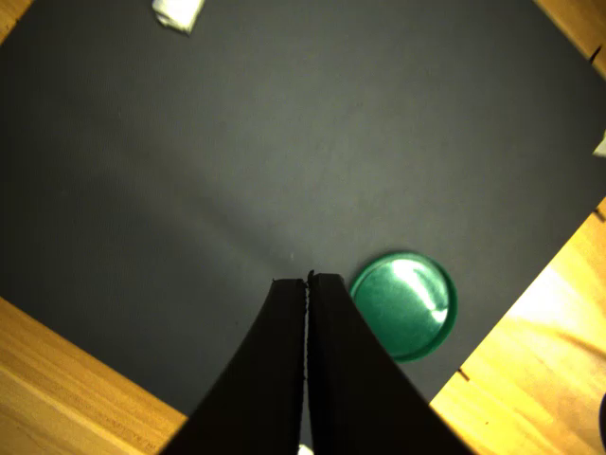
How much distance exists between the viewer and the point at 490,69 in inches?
12.62

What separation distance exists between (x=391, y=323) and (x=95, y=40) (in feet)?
0.73

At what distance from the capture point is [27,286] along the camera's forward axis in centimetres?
31.2

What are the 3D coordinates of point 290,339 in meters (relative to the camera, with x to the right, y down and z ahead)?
(-0.002, 0.016, 0.080)

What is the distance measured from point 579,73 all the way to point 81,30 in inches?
10.62

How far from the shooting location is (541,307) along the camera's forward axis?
0.34 m

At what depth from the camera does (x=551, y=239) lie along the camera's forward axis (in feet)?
1.11

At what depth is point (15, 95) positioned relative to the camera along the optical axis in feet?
0.99

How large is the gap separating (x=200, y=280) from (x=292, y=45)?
0.14 meters

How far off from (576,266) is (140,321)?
0.25 m

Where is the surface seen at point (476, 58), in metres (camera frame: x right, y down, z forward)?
(0.095, -0.093, 0.319)

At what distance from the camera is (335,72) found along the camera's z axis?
1.021 feet

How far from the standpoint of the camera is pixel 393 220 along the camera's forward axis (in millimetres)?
327

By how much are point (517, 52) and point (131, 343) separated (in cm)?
26.8

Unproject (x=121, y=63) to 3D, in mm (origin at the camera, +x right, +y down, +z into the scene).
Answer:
(-95, -85, 302)

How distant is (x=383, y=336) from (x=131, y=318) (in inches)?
5.64

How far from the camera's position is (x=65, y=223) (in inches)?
12.20

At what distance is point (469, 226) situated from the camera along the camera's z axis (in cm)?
33.1
